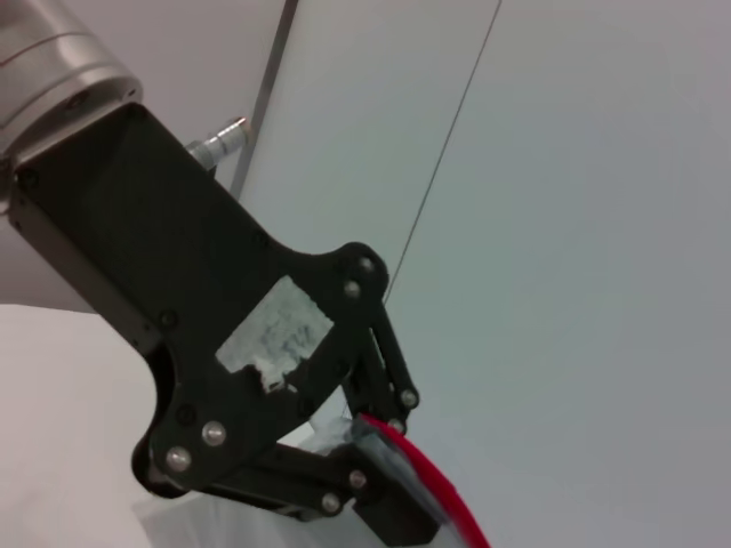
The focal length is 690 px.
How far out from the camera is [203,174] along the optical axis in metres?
0.160

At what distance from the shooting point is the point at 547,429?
43.3 centimetres

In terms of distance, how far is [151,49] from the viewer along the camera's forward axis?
0.798 metres

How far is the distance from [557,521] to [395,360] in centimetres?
30.3

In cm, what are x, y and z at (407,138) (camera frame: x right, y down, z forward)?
(2.9, -11.8, 59.8)

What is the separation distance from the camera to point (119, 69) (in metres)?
0.158

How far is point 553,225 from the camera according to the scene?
0.444 meters

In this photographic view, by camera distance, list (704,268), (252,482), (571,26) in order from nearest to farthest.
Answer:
(252,482), (704,268), (571,26)

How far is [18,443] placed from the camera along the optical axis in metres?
0.549

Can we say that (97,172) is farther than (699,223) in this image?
No

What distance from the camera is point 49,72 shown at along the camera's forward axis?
14.5 centimetres

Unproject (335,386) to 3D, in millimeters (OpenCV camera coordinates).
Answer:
(-9, 25, 156)

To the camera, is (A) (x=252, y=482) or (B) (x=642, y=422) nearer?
(A) (x=252, y=482)

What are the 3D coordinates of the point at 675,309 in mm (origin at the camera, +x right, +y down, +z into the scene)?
(159, 18, 367)

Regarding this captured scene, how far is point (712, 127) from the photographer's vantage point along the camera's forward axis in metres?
0.360

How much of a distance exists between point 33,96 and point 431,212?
42.9 centimetres

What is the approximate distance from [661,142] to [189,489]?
0.334m

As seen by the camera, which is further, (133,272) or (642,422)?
(642,422)

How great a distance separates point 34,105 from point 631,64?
353 mm

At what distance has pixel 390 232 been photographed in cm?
60.8

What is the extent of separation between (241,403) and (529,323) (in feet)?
1.099

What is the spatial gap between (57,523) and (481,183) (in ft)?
1.264

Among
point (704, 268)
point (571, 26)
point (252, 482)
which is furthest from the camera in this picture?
point (571, 26)
